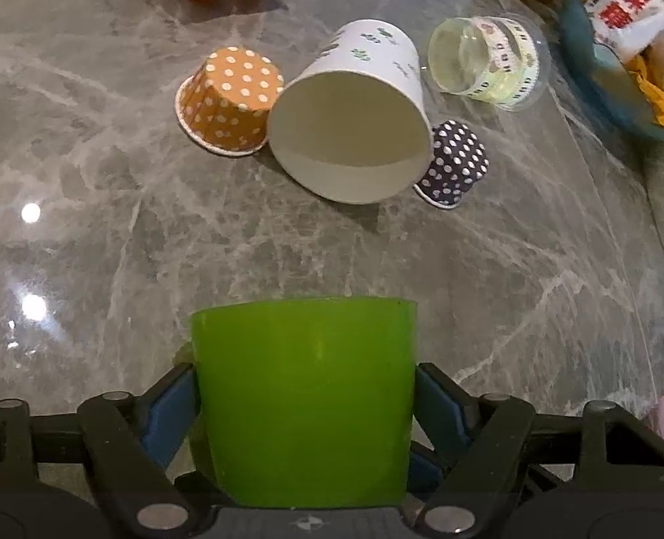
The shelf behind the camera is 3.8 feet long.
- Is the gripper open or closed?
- Open, with its fingers around a green object
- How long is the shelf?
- 3.8 feet
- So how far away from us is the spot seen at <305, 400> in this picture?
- Roughly 11.8 centimetres.
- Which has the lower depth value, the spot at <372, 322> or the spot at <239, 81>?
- The spot at <372, 322>, it seems.
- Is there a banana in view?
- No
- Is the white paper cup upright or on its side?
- On its side
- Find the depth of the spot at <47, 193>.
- 15.9 centimetres from the camera.
